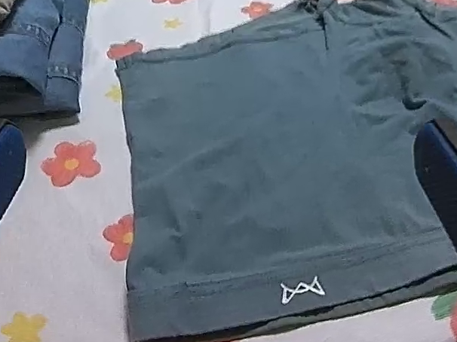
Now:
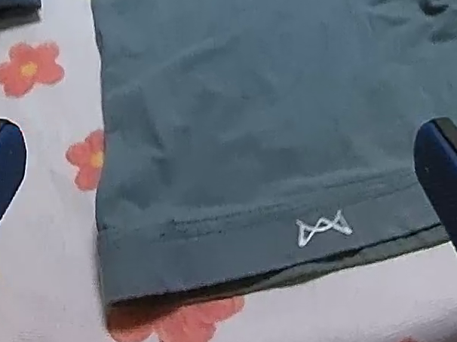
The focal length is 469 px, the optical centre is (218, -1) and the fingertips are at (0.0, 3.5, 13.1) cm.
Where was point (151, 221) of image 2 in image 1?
[168, 284]
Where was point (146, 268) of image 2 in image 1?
[163, 318]
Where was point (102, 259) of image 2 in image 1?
[129, 312]
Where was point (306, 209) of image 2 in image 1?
[290, 275]
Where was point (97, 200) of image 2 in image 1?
[127, 268]
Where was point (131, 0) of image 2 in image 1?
[156, 106]
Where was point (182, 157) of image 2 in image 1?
[195, 235]
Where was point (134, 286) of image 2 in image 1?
[153, 331]
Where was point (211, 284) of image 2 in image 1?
[213, 330]
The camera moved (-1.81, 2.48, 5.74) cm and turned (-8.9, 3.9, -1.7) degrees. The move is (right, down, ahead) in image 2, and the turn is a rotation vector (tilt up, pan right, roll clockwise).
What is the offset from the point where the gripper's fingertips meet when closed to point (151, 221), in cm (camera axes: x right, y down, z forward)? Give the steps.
In image 1: (168, 284)
Lens distortion: too large to triangulate
Estimated depth ≈ 16.7 cm
Right of the camera ≈ -2.6 cm
Down from the camera ≈ 8.7 cm
Offset = (right, down, depth) - fingertips = (-2.6, 8.7, 16.7) - (0.0, 3.5, 13.1) = (-2.6, 5.2, 3.6) cm
Between the fingers? no
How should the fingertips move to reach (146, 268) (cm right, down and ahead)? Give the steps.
In image 1: (163, 318)
Lens distortion: too large to triangulate
Estimated depth ≈ 15.0 cm
Right of the camera ≈ -2.6 cm
Down from the camera ≈ 9.9 cm
Offset = (right, down, depth) - fingertips = (-2.6, 9.9, 15.0) - (0.0, 3.5, 13.1) = (-2.6, 6.4, 1.9) cm
Between the fingers? no
